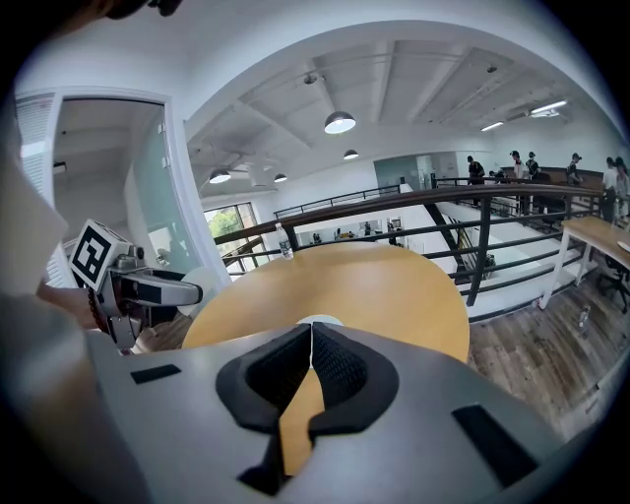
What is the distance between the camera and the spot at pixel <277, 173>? 587 centimeters
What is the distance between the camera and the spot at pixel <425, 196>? 70 centimeters
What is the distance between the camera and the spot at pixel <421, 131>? 400 centimeters
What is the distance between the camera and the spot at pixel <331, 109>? 321 centimeters
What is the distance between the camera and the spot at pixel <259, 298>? 56 centimeters
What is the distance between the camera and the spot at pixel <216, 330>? 42 centimeters
